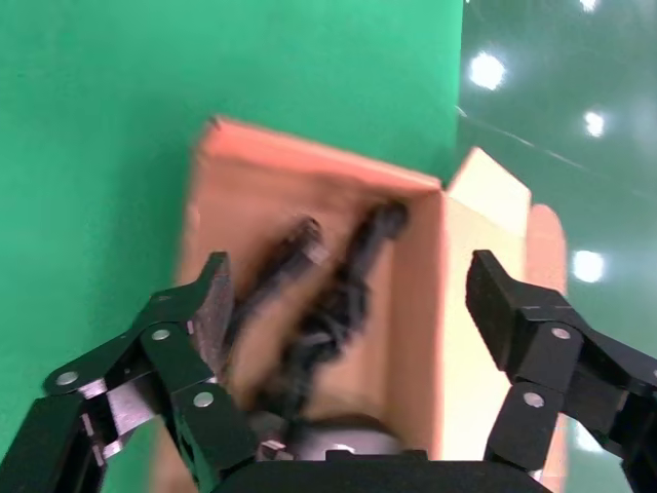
<question>does the surface at 24,135 sit closer to the lens than the surface at 435,196 does
A) Yes
B) No</question>
<answer>A</answer>
<question>Is it the surface at 448,57 or the surface at 614,239 that's closer to the camera?
A) the surface at 448,57
B) the surface at 614,239</question>
<answer>A</answer>
<question>The surface at 429,50 and the surface at 579,245: which one is nearer to the camera?
A) the surface at 579,245
B) the surface at 429,50</question>
<answer>B</answer>
<question>Tell me how far into the scene the surface at 375,420 sits, measured from the camera.
A) 343 millimetres
B) 202 millimetres</question>
<answer>A</answer>
<question>Measure how far the surface at 24,135 and the surface at 579,245 are from each other.
A) 1185 millimetres
B) 568 millimetres</question>
<answer>B</answer>
